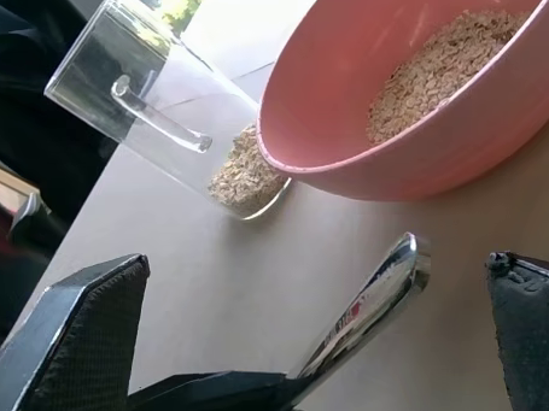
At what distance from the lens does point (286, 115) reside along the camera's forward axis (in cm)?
21.3

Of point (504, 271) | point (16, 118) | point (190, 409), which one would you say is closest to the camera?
point (504, 271)

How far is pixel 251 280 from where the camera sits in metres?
0.247

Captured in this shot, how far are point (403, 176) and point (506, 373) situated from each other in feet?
0.212

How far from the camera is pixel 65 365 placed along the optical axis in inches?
2.39

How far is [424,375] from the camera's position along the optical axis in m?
0.140

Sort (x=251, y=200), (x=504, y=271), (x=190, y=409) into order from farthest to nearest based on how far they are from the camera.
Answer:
(x=251, y=200), (x=190, y=409), (x=504, y=271)

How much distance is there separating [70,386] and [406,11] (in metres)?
0.201

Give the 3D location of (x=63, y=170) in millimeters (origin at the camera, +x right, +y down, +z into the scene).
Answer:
(-407, -67, 916)

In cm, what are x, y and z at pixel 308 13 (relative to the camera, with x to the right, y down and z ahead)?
(1.5, -8.5, 21.6)

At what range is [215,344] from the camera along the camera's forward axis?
24.2cm

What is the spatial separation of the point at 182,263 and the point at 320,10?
17.9 cm

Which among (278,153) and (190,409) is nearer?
(190,409)

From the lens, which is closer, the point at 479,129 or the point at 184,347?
the point at 479,129

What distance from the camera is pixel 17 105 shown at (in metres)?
0.856

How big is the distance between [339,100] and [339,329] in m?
0.127

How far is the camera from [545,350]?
7.4 centimetres

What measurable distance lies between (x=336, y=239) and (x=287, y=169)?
56 millimetres

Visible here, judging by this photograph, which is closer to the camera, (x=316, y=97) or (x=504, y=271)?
(x=504, y=271)

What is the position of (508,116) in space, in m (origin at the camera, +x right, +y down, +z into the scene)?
(0.062, -0.023, 0.126)

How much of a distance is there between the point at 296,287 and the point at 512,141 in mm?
112

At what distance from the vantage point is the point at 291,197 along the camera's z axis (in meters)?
0.259

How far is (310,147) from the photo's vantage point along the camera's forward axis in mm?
207
